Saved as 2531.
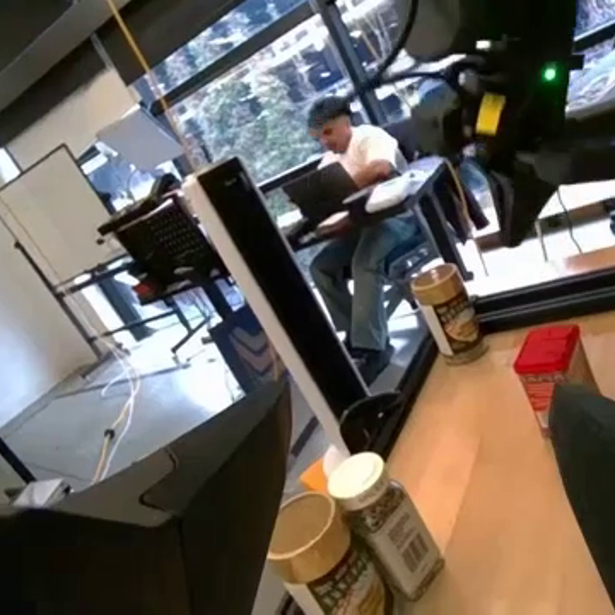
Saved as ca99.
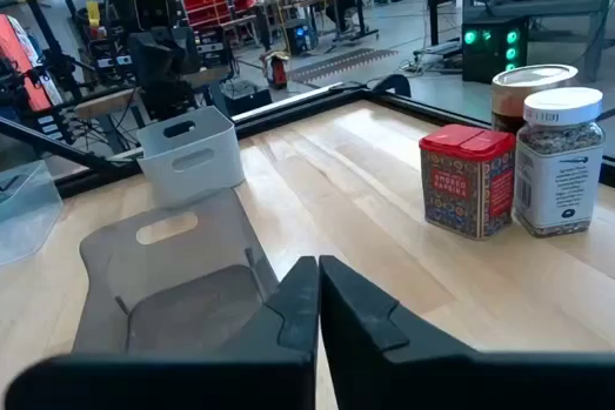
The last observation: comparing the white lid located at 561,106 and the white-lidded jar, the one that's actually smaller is the white lid.
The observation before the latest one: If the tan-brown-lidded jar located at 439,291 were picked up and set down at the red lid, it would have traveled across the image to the right.
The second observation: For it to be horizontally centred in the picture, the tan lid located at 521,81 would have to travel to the left.
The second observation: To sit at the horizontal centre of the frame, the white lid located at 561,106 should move left.
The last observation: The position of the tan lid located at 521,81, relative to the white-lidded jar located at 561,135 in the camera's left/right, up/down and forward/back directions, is 5mm to the left, 50mm up and 35mm forward.
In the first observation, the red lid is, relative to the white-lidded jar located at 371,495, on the right.
